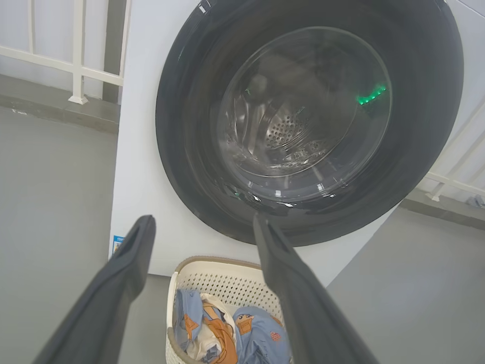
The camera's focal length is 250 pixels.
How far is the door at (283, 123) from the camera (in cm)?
39.3
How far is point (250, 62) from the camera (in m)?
0.37
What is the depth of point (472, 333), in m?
0.76
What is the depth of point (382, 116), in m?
0.41
